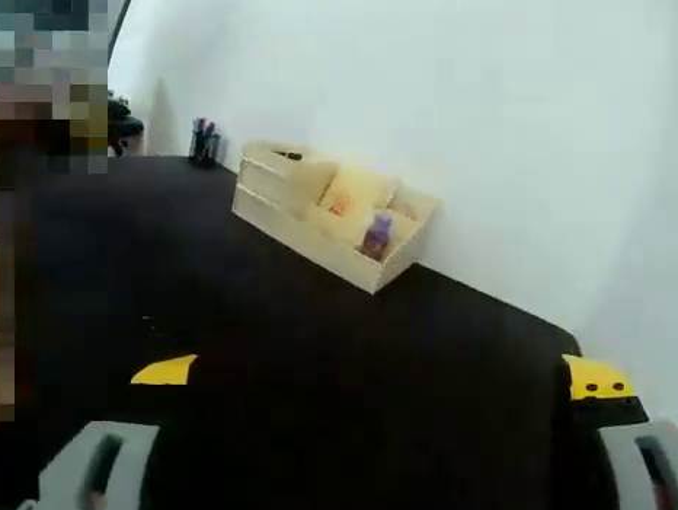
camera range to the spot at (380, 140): 62.2 centimetres
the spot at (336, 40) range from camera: 61.4 centimetres
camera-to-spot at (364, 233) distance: 52.9 centimetres
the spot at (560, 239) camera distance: 47.4 centimetres
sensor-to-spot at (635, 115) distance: 32.5 centimetres
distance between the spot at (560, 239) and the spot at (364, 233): 37.8 centimetres
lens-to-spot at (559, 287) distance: 49.4 centimetres
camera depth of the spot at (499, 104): 47.3 centimetres
